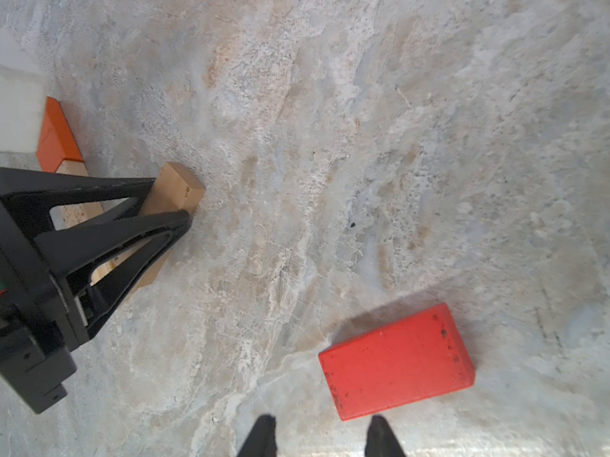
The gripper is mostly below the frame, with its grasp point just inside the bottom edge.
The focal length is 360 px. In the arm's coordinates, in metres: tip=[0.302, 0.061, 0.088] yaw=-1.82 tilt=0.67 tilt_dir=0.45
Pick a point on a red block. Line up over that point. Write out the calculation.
Red block: at (396, 361)
Spot straight below the gripper: (396, 364)
Error right in the image ~ 0.000 m
Error up in the image ~ 0.001 m
Image right, in the arm's axes = (cos(yaw), sin(yaw)) = (cos(-1.82), sin(-1.82)) = (-0.247, -0.969)
Image up, in the arm's axes = (-sin(yaw), cos(yaw)) = (0.969, -0.247)
Move = error right * image right + error up * image up = 0.000 * (-0.247, -0.969) + 0.001 * (0.969, -0.247) = (0.001, 0.000) m
New position = tip + move = (0.302, 0.061) + (0.001, 0.000) = (0.303, 0.061) m
Length of the move = sqrt(0.001**2 + 0.000**2) = 0.001 m
Already lined up (within 0.02 m)? 0.001 < 0.02, so yes
